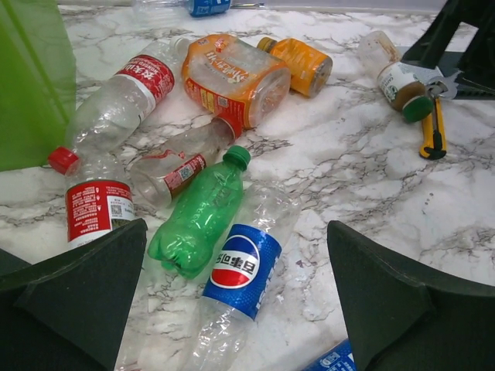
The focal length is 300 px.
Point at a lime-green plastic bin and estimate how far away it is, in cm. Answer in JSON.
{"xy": [36, 57], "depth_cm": 27.9}
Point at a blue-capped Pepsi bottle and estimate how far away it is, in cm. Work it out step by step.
Pixel: (227, 308)
Edges: (212, 269), (265, 292)
Size in the image = sqrt((265 - 212)**2 + (292 - 269)**2) = 58 px
Actual size ~ 5.4 cm
Depth = focal length * actual size / size in the image = 300 * 5.4 / 58 = 27.9 cm
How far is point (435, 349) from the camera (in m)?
0.066
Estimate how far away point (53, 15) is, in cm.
37.1
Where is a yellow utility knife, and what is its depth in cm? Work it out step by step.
Pixel: (434, 148)
Edges: (423, 127), (444, 129)
Size in the image = sqrt((444 - 423)**2 + (129 - 127)**2) = 21 px
Actual size ~ 3.2 cm
Depth = focal length * actual size / size in the image = 300 * 3.2 / 21 = 45.7 cm
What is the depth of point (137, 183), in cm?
32.5
